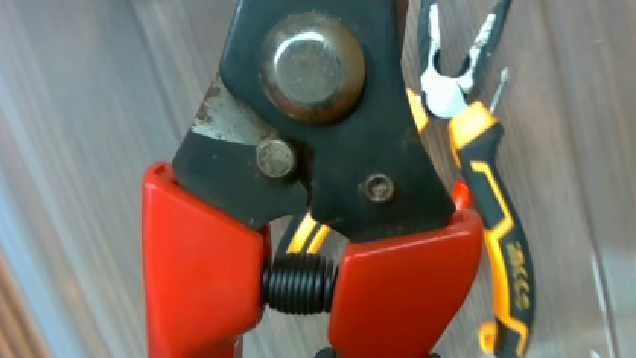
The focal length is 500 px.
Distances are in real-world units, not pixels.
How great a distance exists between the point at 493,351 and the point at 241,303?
150mm

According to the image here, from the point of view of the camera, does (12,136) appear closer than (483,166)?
No

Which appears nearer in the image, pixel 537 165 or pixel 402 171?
pixel 402 171

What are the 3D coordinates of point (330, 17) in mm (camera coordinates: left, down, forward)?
(-2, -22, 70)

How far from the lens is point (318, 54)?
0.069 metres

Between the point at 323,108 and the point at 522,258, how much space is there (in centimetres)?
14.1

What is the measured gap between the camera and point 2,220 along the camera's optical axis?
9.52 inches

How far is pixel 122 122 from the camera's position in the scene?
0.226 metres

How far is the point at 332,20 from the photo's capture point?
7.0cm

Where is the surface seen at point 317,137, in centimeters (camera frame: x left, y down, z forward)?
(0.0, -0.6, 7.4)

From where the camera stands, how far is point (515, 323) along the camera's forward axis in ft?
0.599

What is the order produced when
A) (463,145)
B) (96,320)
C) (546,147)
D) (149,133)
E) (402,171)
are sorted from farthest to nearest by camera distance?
(96,320) > (149,133) > (546,147) > (463,145) > (402,171)

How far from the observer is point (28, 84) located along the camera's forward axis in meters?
0.228

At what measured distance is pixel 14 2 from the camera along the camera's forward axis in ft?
0.727

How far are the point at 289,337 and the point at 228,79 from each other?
0.610 feet

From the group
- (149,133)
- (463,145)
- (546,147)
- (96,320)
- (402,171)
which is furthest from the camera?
(96,320)

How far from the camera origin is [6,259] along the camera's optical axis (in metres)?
0.245

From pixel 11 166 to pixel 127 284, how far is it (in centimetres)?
7.2

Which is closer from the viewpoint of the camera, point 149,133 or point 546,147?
point 546,147

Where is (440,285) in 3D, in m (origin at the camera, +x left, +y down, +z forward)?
(-0.019, 0.017, 0.074)

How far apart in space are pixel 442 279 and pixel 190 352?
0.041m

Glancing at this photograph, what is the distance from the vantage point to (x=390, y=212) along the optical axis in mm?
75
